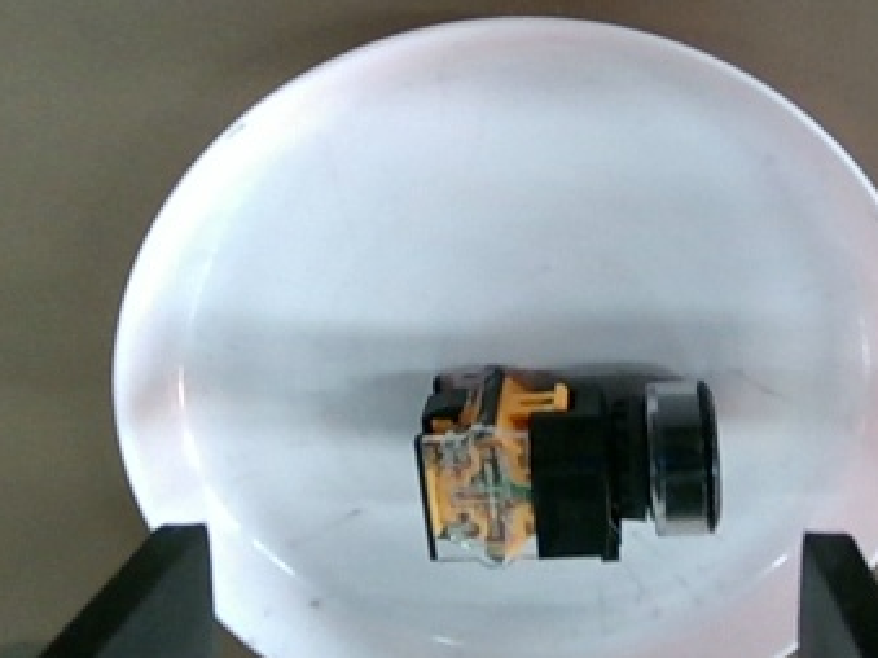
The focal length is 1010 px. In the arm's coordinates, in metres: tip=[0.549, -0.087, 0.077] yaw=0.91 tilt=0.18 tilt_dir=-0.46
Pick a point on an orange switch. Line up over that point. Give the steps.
Orange switch: pixel (555, 467)
Spot straight below the gripper: (520, 341)
Offset right in the picture: about 0.007 m
Offset up in the picture: about -0.016 m
Picture right, in the arm's axes = (cos(yaw), sin(yaw)) = (cos(0.91), sin(0.91)) = (0.614, 0.790)
Picture up, in the arm's axes = (-sin(yaw), cos(yaw)) = (-0.790, 0.614)
Move = offset right * picture right + offset up * picture up = 0.007 * (0.614, 0.790) + (-0.016) * (-0.790, 0.614) = (0.017, -0.004) m
Target = tip + move = (0.549, -0.087) + (0.017, -0.004) = (0.566, -0.091) m
Distance to move = sqrt(0.017^2 + (-0.004)^2) = 0.017 m
Lined up before moving (within 0.02 m)? 0.017 < 0.02, so yes
